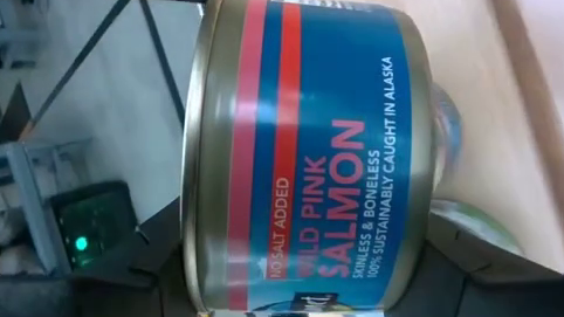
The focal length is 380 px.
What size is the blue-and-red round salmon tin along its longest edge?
67 millimetres
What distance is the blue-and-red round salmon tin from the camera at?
67 millimetres
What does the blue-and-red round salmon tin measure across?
47 millimetres
